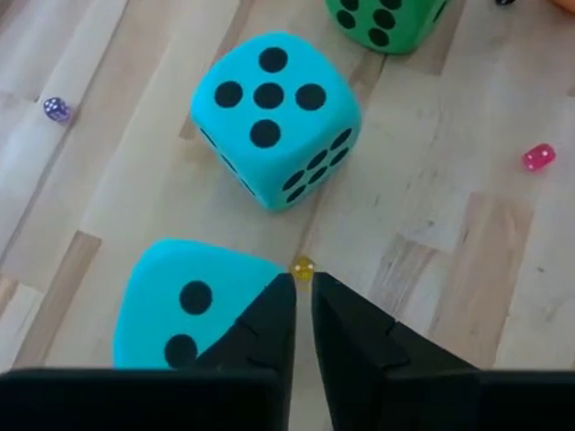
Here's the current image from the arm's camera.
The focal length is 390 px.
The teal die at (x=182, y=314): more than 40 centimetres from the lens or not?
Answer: no
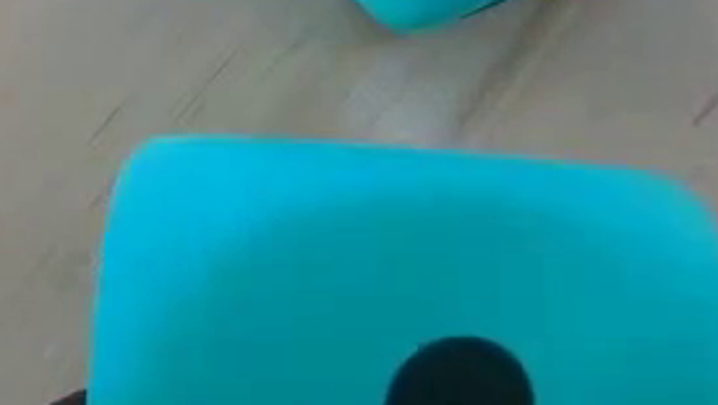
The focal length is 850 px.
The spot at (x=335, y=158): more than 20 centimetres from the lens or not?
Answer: no
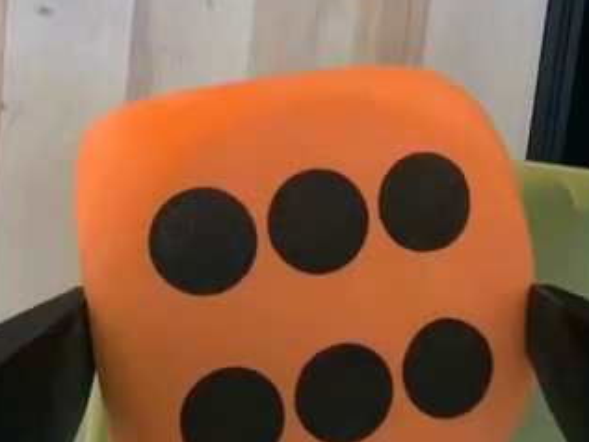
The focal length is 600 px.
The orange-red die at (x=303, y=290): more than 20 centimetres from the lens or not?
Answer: no
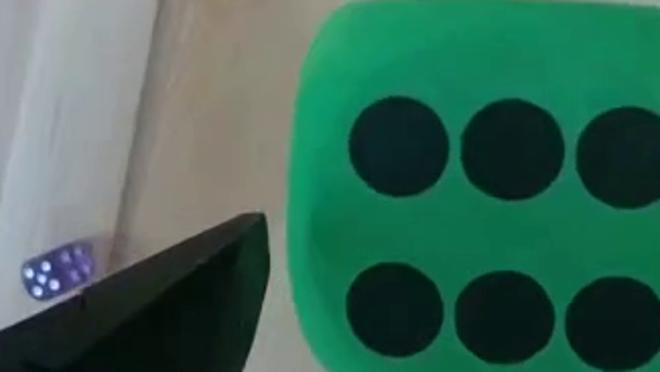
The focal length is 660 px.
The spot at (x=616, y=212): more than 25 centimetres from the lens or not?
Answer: no
